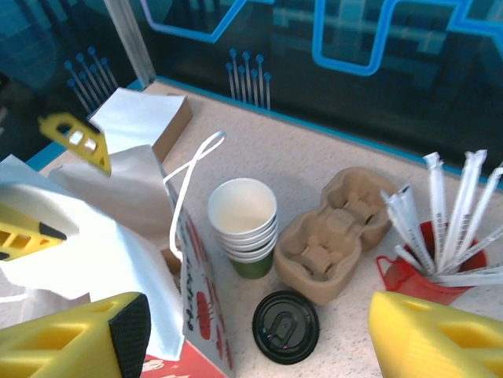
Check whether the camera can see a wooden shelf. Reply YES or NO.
NO.
Do you have the black lid in sight? Reply YES or NO.
YES.
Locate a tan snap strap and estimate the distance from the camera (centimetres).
The camera can't see the tan snap strap from here.
how far is the brown carrier away from the gripper tips
36.7cm.
Depth estimate for the paper cup @ [244, 213], please.
40.6cm.
